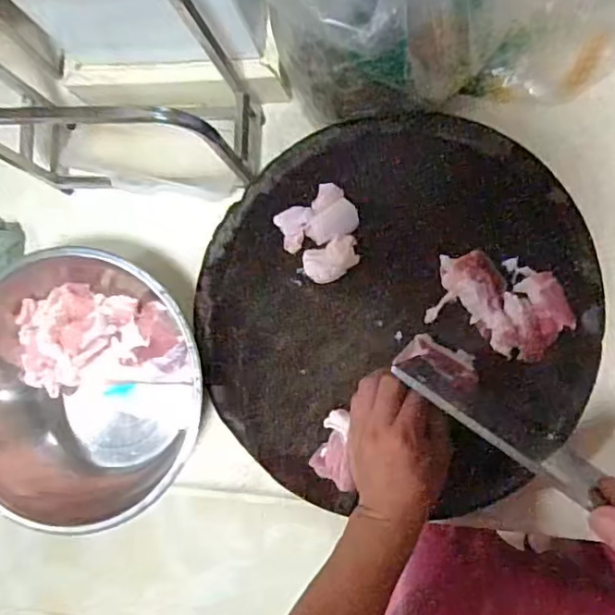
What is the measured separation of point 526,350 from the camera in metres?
0.491

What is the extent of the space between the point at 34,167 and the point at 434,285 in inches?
15.66

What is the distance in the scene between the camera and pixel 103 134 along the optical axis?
644mm

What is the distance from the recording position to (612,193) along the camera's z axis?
0.543m

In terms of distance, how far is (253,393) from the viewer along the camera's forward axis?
55.3 cm

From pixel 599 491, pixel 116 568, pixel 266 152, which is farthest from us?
pixel 116 568

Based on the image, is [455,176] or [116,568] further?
[116,568]

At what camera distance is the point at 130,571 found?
178.0 cm

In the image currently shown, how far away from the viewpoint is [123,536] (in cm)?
181.4

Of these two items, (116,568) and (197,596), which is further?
(116,568)

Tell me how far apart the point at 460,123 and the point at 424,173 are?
54 millimetres

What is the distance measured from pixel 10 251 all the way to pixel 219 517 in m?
1.089

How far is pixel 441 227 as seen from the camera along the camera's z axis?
0.533 meters

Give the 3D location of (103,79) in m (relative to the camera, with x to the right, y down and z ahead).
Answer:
(-0.195, -0.215, 0.606)

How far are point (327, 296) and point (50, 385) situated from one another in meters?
0.308

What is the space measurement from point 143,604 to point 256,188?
1580mm

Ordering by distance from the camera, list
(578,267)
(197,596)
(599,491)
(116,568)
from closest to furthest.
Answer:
(599,491), (578,267), (197,596), (116,568)

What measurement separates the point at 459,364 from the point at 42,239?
45.9 centimetres

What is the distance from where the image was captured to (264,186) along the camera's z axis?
22.50 inches

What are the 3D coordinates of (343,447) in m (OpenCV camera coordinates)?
(0.031, 0.122, 0.498)

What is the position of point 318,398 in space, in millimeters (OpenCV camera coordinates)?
(11, 85, 541)

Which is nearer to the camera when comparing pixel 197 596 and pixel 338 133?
pixel 338 133

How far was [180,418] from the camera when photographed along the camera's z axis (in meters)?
0.588
